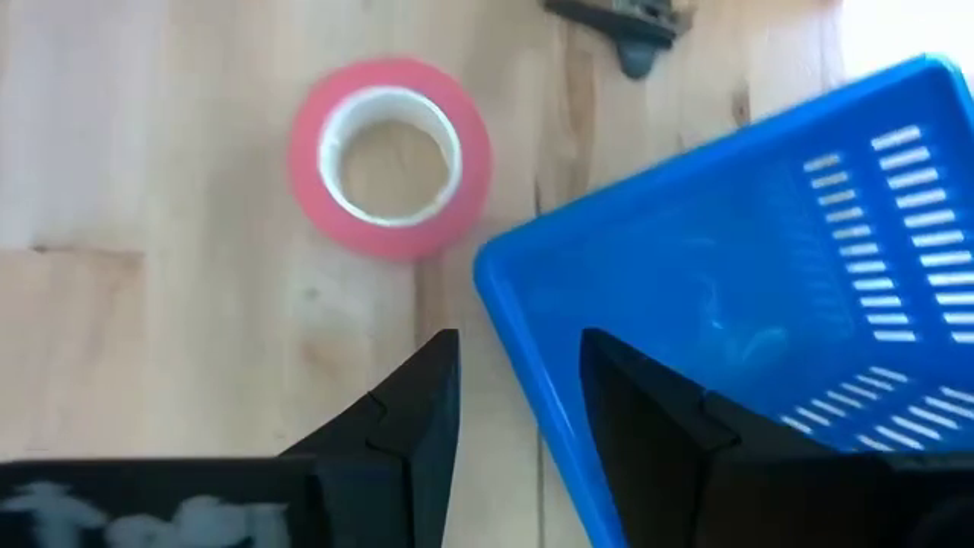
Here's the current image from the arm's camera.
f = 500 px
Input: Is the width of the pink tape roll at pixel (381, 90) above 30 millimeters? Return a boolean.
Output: true
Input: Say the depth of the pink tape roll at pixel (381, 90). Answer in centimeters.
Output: 15.2 centimeters
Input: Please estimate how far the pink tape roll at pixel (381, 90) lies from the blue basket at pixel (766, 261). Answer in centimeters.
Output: 15.5 centimeters
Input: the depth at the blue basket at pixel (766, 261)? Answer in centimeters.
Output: 19.2 centimeters
